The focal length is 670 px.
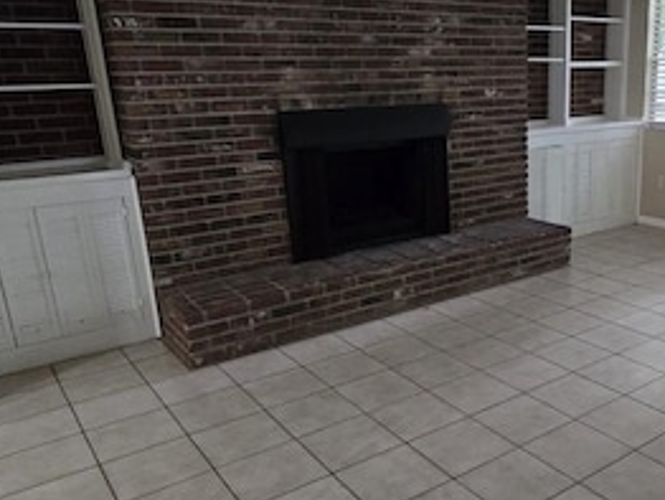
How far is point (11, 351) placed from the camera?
3.84 m

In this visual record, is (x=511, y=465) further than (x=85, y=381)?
No

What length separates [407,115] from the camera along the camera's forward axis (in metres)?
4.37

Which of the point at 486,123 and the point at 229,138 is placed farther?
the point at 486,123

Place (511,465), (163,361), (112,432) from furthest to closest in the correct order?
(163,361) → (112,432) → (511,465)

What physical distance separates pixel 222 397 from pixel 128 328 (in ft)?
3.16

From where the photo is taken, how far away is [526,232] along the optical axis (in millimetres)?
4653

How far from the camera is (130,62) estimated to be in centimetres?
377

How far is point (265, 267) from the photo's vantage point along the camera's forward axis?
4.23 m

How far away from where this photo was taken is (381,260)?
13.8 feet

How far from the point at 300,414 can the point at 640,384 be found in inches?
62.3

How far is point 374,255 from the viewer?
14.2 feet

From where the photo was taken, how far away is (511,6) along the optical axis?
4.73 m

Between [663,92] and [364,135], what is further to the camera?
[663,92]

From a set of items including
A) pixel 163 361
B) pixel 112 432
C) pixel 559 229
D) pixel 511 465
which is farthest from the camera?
pixel 559 229

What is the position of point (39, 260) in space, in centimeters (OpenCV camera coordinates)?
(-136, 6, 382)

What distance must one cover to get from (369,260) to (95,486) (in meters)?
2.00

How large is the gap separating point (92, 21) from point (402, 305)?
2.21 meters

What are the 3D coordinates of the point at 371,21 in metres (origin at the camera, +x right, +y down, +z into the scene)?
(0.30, -1.41, 4.27)

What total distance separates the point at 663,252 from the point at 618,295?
3.86ft

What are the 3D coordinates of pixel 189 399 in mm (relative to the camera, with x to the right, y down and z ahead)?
(-601, 698, 3339)

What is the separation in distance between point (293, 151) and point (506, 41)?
1.85m

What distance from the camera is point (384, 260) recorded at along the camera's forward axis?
4206 mm
